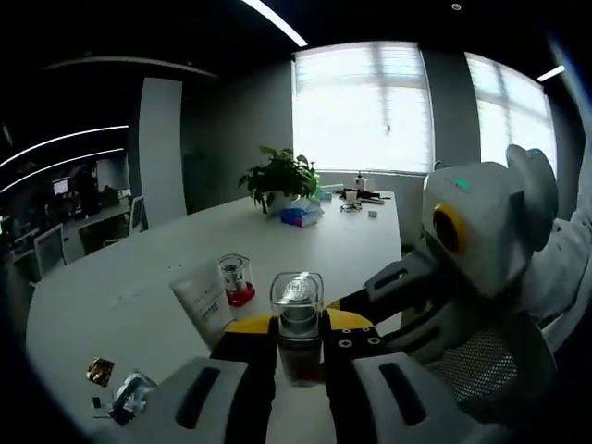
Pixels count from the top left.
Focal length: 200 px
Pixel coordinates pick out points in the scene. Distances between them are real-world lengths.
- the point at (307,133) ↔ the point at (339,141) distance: 1.5ft
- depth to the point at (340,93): 6.8ft
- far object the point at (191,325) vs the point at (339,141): the point at (339,141)
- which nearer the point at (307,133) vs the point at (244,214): the point at (244,214)
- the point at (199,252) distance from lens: 2.0ft
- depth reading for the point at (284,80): 7.3ft
